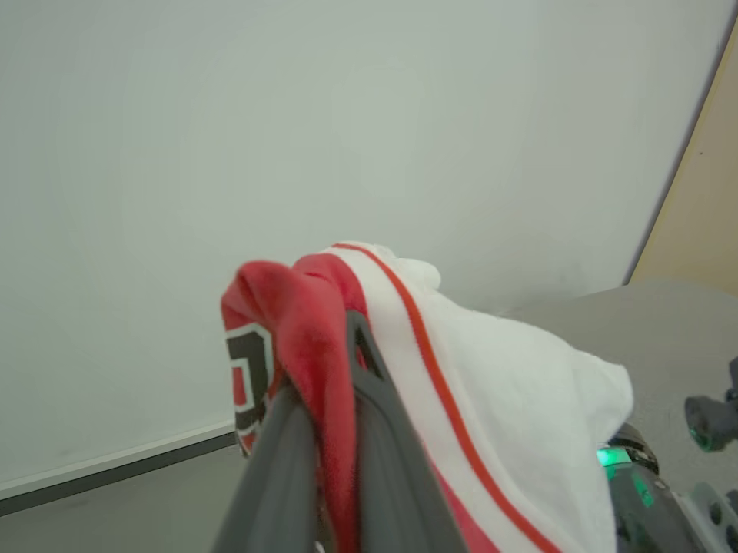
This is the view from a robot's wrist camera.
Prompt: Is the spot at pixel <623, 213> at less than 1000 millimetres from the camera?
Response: No

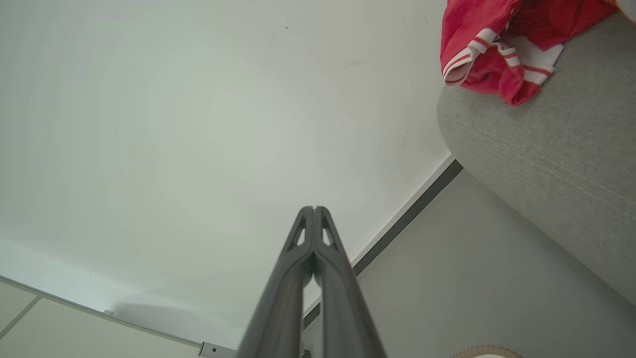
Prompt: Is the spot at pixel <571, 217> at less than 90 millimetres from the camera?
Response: No

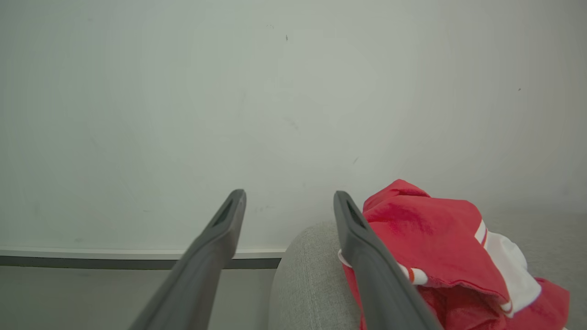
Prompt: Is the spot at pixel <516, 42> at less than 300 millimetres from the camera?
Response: No

